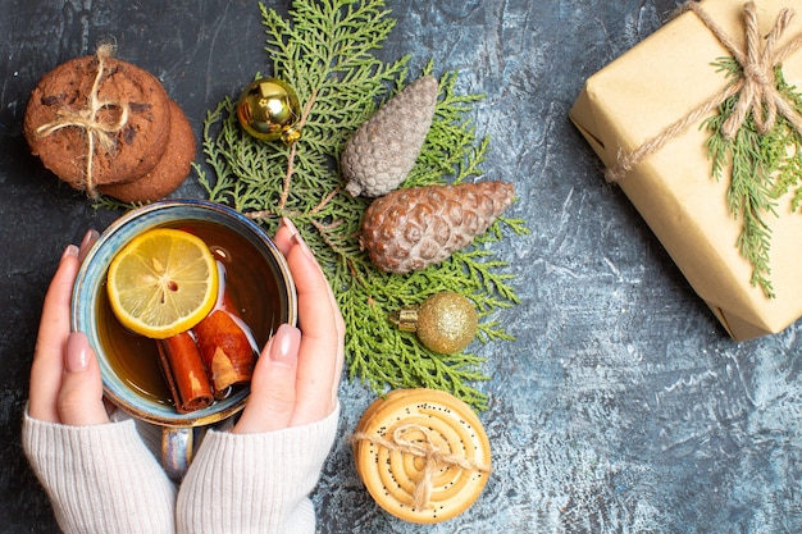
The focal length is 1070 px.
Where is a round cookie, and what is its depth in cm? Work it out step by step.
Pixel: (73, 133)
Edges: (24, 121), (169, 122)
Size in pixels = √((169 - 24)² + (122 - 121)²) = 145 px
True size ≈ 6.9 cm
Depth = focal length × true size / size in pixels = 1070 × 6.9 / 145 = 50.9 cm
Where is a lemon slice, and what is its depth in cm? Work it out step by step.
Pixel: (163, 283)
Edges: (117, 318), (208, 247)
Size in pixels = √((208 - 117)² + (318 - 247)²) = 115 px
True size ≈ 5.5 cm
Depth = focal length × true size / size in pixels = 1070 × 5.5 / 115 = 51.2 cm
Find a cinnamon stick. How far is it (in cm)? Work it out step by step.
Pixel: (226, 350)
Edges: (217, 309), (232, 387)
Size in pixels = √((232 - 217)² + (387 - 309)²) = 79 px
True size ≈ 3.9 cm
Depth = focal length × true size / size in pixels = 1070 × 3.9 / 79 = 52.8 cm
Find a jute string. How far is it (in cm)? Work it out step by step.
Pixel: (91, 119)
Edges: (86, 191), (106, 44)
Size in pixels = √((106 - 86)² + (191 - 44)²) = 148 px
True size ≈ 6.9 cm
Depth = focal length × true size / size in pixels = 1070 × 6.9 / 148 = 49.9 cm
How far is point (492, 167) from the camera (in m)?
0.592
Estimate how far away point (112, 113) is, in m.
0.507
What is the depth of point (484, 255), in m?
0.589
